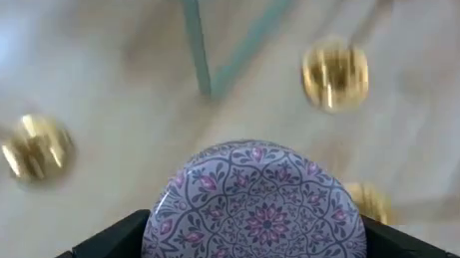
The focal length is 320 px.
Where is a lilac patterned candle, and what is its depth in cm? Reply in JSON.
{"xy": [253, 243], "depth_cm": 8.9}
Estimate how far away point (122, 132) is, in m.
0.330
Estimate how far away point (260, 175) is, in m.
0.089
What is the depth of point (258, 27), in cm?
35.5
